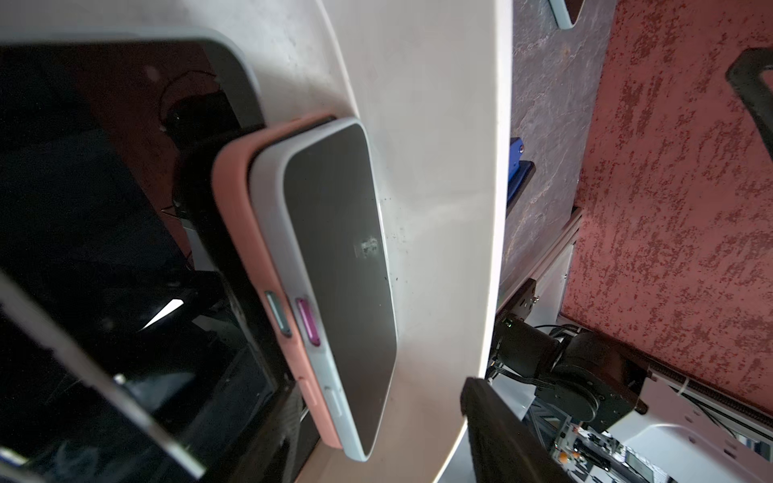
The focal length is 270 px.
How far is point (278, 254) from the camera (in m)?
0.084
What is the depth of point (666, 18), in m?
0.355
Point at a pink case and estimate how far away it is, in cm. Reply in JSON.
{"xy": [234, 158], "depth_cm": 7.5}
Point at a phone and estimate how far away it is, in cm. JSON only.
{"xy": [312, 186], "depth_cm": 9.0}
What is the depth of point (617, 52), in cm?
40.2
